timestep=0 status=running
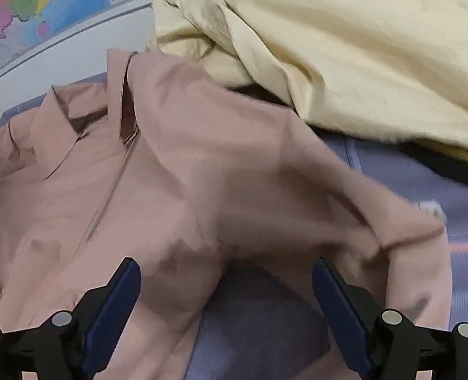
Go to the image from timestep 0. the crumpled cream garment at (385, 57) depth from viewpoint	6.4 in
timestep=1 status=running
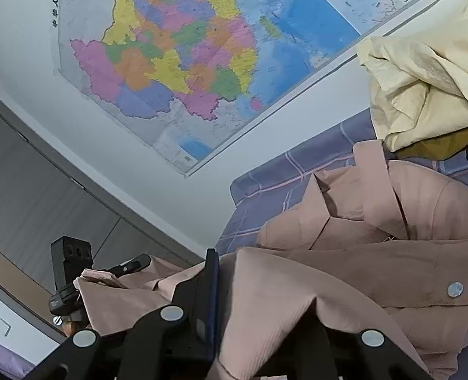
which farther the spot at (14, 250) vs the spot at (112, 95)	the spot at (14, 250)
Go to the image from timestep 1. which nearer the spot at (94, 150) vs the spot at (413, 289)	the spot at (413, 289)
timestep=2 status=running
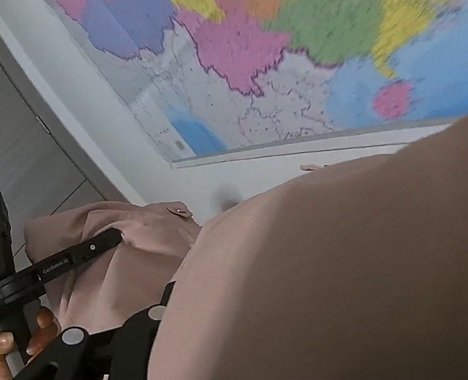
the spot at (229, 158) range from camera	16.5 in
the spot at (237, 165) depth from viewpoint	16.4 in
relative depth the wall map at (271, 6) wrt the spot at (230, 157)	-9.2 in
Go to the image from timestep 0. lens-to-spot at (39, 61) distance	17.2 in
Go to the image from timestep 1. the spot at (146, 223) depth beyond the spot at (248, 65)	45.2 in
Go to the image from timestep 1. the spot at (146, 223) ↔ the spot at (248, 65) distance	53.0 in
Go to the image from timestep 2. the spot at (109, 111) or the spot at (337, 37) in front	the spot at (337, 37)
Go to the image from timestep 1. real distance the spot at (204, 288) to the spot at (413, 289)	8.3 in
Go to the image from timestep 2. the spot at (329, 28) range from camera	6.5 in
